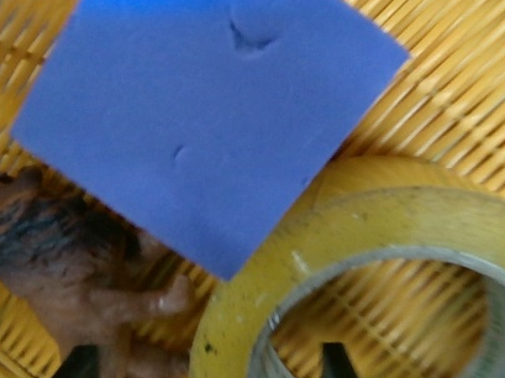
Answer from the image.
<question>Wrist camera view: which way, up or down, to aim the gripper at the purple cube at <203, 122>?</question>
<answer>In my own camera frame, to point at the purple cube at <203, 122> I have to go up.</answer>
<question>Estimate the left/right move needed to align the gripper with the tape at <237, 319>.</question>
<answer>Laterally, the tape at <237, 319> lies away from the gripper tips by 9 mm right.</answer>
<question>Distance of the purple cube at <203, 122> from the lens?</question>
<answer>The distance from the camera to the purple cube at <203, 122> is 90 mm.</answer>
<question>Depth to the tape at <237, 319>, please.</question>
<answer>The distance between the lens and the tape at <237, 319> is 120 mm.</answer>
